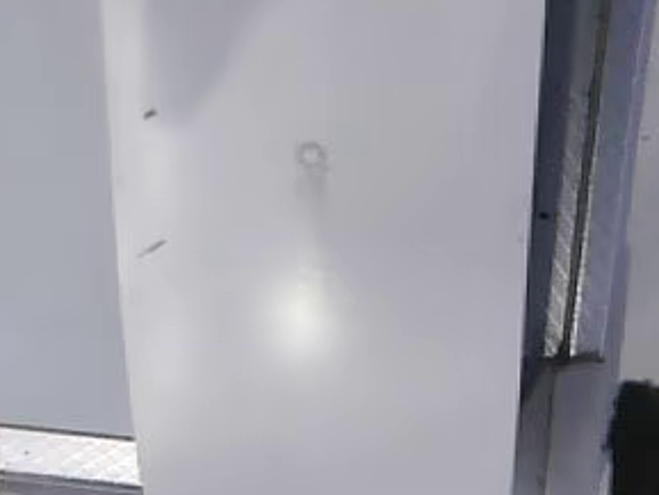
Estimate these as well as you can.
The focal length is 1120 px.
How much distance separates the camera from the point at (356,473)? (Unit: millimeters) 181
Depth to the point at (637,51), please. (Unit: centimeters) 18.1
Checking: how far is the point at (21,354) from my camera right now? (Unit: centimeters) 21.9
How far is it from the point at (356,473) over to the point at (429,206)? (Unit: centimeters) 4.8
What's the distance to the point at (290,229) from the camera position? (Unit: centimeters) 16.5
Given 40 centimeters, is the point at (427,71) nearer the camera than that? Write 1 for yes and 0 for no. 1
